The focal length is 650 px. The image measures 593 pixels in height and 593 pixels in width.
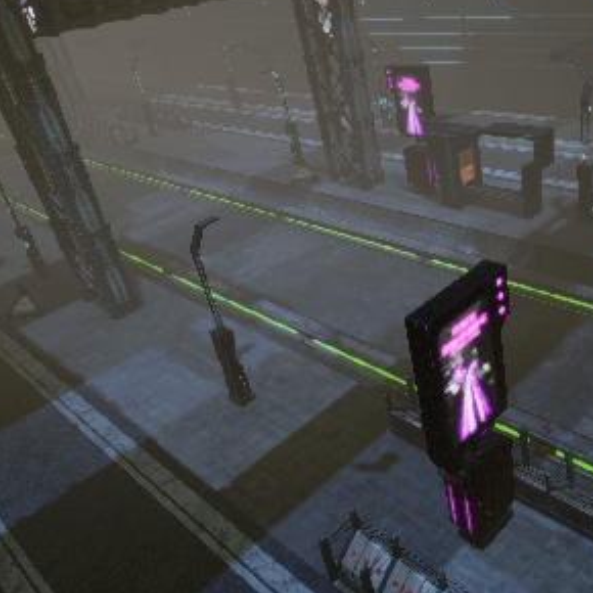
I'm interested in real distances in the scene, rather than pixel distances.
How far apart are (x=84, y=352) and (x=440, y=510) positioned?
15085mm

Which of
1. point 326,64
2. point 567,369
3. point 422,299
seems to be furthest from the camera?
point 326,64

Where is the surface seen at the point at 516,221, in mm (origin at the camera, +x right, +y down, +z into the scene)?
(9366, -3189, 26374)

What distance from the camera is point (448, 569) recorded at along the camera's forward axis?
13.5 metres

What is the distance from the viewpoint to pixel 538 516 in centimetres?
1394

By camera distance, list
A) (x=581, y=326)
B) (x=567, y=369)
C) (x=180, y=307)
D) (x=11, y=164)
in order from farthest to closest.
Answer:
(x=11, y=164), (x=180, y=307), (x=581, y=326), (x=567, y=369)

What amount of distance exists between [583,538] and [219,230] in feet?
85.3

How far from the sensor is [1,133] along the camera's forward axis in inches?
2640

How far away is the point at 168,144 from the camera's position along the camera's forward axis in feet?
161

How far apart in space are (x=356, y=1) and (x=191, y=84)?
2688 cm

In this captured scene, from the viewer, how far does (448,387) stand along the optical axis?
1160 centimetres

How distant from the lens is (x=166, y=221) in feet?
126

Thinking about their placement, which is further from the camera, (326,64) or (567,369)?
(326,64)

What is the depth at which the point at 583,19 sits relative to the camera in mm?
32829

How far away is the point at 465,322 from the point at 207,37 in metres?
57.8

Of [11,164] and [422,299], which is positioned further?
[11,164]

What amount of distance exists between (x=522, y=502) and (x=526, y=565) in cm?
160

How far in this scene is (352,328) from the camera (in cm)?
2438

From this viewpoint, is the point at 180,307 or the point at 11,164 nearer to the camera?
the point at 180,307

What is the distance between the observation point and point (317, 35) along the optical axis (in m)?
30.6

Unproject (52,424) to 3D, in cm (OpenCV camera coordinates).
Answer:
(-710, 379, 2180)

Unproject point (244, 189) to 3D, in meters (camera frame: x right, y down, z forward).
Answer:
(-2.72, -6.37, 39.28)

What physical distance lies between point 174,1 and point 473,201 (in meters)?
14.7
